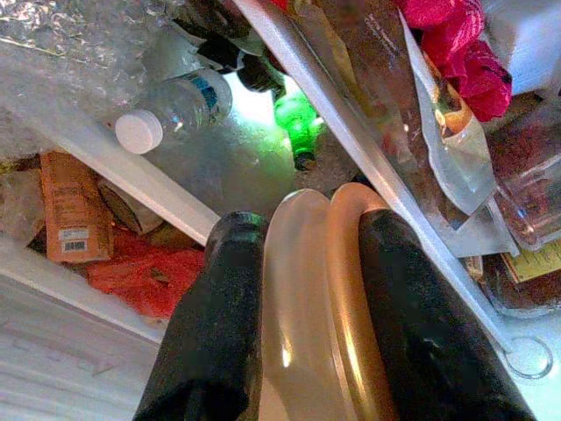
From where the picture was taken, the spot at (x=118, y=128) is about 25.1cm away.
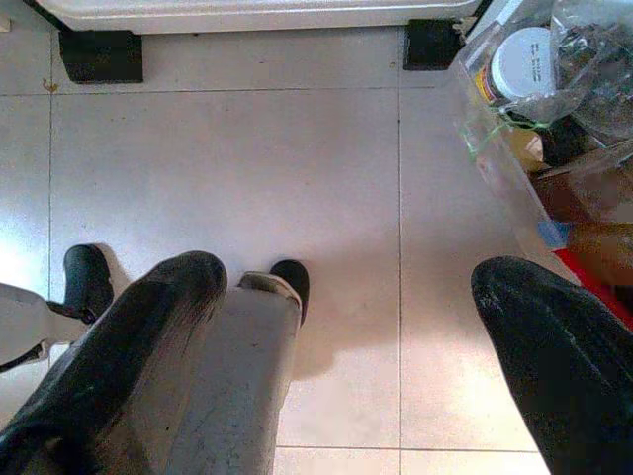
From where the picture was taken, the spot at (x=459, y=457) is about 64.2cm away.
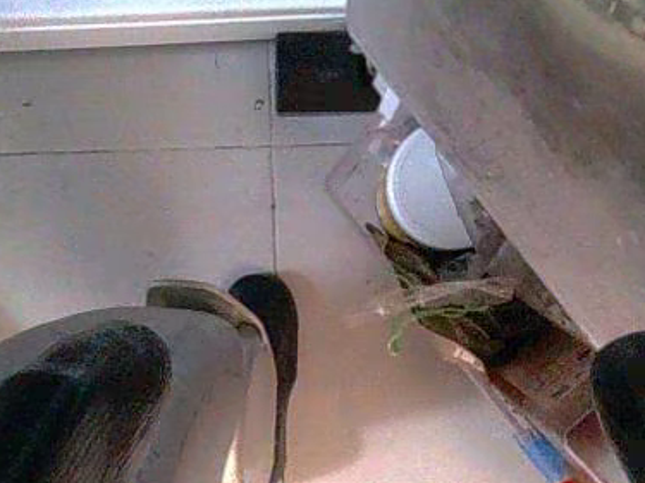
From where the picture was taken, the spot at (x=236, y=205) is about 62.6cm away.
